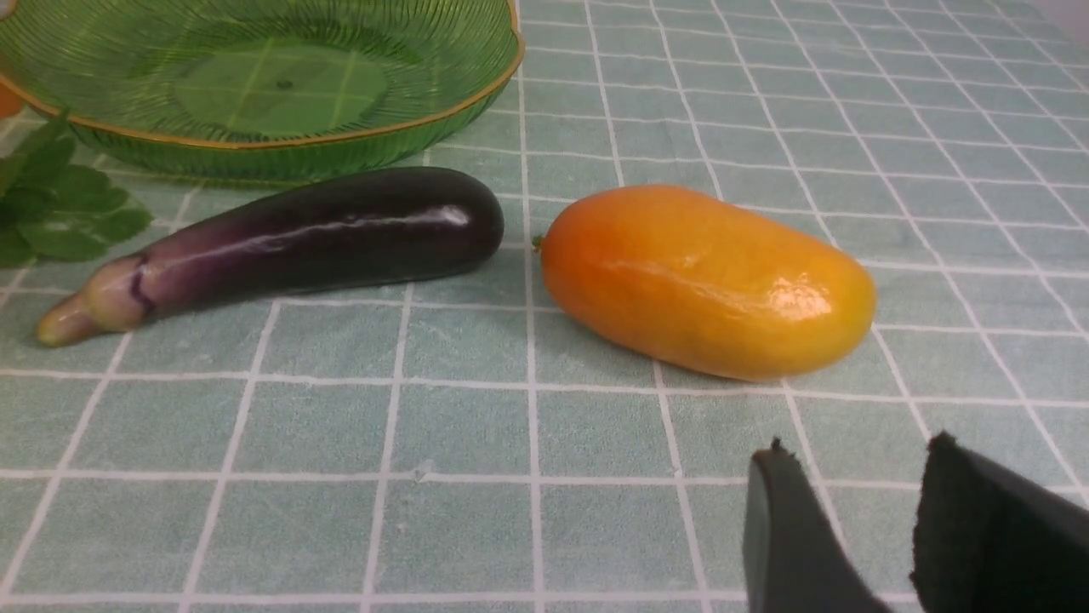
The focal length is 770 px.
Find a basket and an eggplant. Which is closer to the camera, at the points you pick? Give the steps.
Basket: at (255, 90), depth ≈ 41.0 cm
Eggplant: at (387, 226), depth ≈ 29.1 cm
Depths: 29.1 < 41.0
Answer: eggplant
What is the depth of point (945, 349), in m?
0.32
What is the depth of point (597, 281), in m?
0.27
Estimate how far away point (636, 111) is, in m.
0.44
